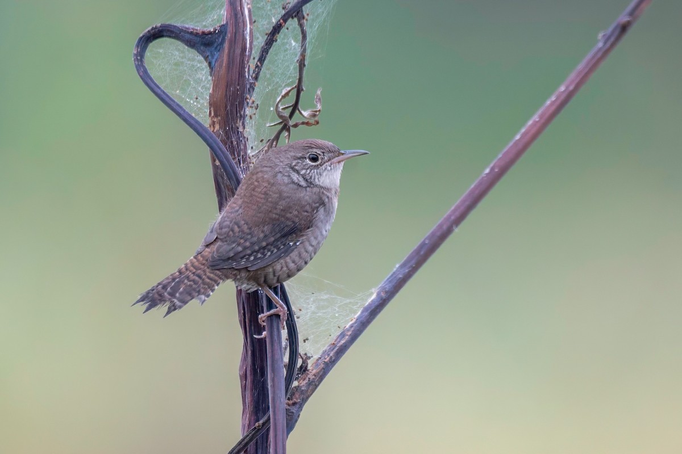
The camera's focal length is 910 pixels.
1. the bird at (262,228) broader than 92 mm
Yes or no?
no
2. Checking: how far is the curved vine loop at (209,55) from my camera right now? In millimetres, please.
363 mm
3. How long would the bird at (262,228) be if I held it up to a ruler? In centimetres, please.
11.7 cm
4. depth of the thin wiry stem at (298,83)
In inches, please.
14.6 in
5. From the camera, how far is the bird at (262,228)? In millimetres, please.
415 mm
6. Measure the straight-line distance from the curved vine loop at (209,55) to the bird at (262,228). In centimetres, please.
8.8 cm
